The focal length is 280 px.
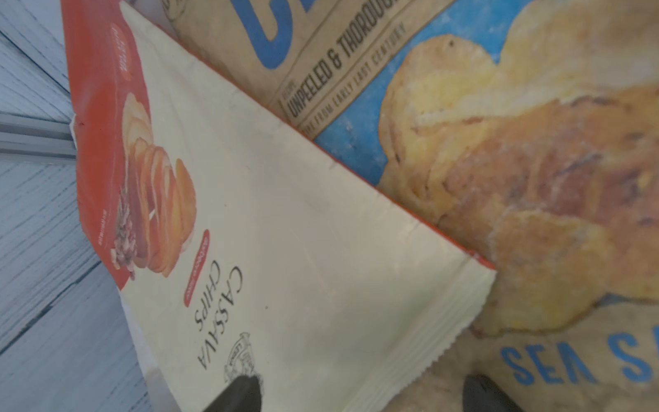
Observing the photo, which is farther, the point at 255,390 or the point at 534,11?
the point at 255,390

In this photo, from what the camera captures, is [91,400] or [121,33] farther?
[91,400]

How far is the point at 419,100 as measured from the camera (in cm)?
7.7

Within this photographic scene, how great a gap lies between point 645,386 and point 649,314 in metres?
0.02

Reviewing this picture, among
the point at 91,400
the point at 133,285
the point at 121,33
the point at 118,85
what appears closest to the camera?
the point at 121,33

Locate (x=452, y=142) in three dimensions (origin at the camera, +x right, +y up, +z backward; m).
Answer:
(0.034, 0.016, -0.073)

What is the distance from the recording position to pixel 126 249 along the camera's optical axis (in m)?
0.21

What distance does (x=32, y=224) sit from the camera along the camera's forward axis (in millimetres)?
278

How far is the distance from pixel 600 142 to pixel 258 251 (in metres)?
0.12

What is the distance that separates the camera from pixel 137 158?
18.7 cm

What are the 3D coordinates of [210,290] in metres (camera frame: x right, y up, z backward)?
(-0.063, -0.043, -0.152)

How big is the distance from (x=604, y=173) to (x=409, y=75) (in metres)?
0.05

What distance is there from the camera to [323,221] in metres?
0.10

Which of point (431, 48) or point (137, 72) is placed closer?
point (431, 48)

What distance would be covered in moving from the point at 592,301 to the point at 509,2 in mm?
67

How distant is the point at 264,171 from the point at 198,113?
0.05 metres

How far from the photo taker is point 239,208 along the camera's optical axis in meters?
0.13

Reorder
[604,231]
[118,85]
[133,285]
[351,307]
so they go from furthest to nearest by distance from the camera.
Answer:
[133,285] → [118,85] → [351,307] → [604,231]

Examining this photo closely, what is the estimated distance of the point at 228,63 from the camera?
12.1cm

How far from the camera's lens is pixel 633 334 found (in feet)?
0.18

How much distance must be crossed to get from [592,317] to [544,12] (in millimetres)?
66

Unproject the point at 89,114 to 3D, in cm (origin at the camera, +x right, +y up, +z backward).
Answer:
(-16.5, 5.8, -21.3)

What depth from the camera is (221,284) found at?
0.476ft
